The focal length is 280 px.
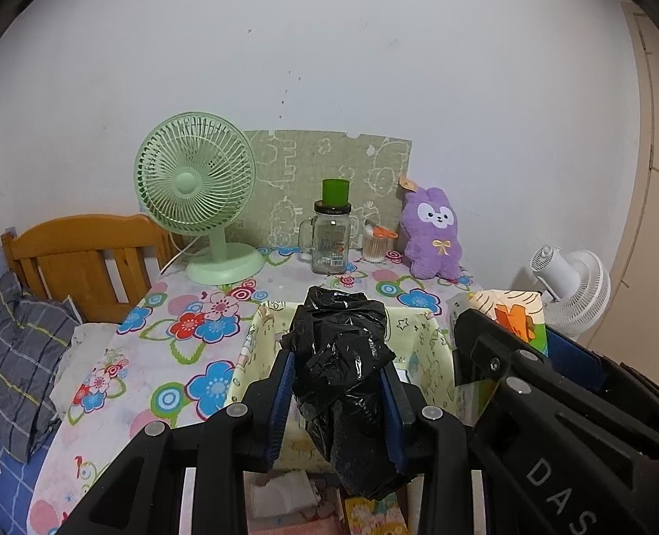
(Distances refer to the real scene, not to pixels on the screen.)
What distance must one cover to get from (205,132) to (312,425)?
411 millimetres

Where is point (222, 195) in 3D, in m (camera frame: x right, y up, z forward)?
(-0.168, 0.115, 0.406)

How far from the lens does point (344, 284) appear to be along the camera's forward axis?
1.746 feet

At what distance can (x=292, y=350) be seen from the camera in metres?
0.112

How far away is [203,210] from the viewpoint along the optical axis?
1.333 feet

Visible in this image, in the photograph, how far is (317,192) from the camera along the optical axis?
63.0cm

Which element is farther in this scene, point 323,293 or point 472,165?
point 472,165

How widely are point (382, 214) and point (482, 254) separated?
0.334 m

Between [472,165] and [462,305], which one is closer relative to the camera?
[462,305]

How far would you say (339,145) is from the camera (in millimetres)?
583

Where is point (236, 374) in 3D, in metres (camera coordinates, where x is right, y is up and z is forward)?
(-0.076, -0.086, 0.204)

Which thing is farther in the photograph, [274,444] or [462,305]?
[462,305]

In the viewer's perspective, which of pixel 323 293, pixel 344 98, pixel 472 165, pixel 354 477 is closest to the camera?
pixel 354 477

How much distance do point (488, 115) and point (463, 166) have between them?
163mm

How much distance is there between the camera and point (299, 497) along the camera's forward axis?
17.5cm

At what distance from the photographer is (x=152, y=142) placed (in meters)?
0.342

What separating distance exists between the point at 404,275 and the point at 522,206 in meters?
0.463

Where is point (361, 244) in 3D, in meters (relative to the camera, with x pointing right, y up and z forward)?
(0.080, 0.056, 0.689)

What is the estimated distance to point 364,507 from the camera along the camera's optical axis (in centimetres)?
16.3

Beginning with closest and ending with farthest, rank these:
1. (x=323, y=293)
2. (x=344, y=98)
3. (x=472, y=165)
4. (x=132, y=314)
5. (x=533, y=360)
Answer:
(x=533, y=360) < (x=323, y=293) < (x=132, y=314) < (x=344, y=98) < (x=472, y=165)

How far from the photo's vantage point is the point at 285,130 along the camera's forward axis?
1.835 feet

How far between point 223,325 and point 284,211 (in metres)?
0.332

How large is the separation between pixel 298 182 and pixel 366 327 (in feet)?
1.821
